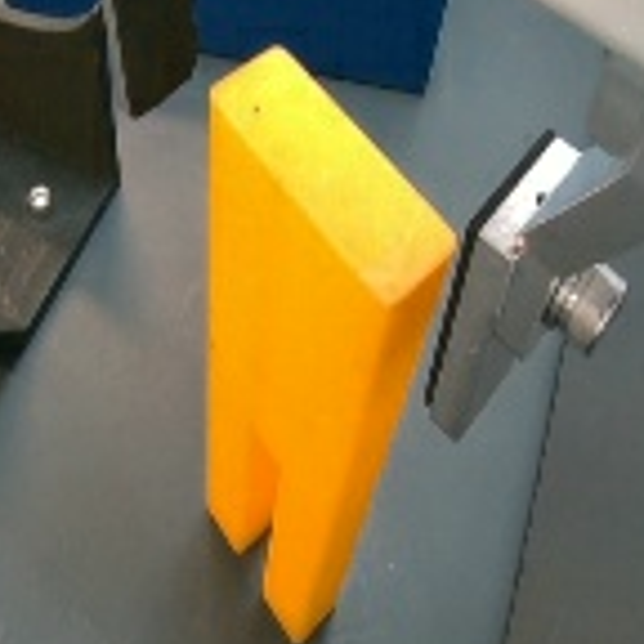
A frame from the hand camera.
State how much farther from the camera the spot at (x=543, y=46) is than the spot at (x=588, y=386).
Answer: 12.7 cm farther.
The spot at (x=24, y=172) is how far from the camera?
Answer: About 31.2 cm from the camera.
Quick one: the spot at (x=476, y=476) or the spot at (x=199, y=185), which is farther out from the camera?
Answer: I think the spot at (x=199, y=185).
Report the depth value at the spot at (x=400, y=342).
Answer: Estimated at 13.6 cm.
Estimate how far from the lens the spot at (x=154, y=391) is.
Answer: About 27.9 cm.
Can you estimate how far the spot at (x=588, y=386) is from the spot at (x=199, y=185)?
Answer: Just about 18.4 cm.
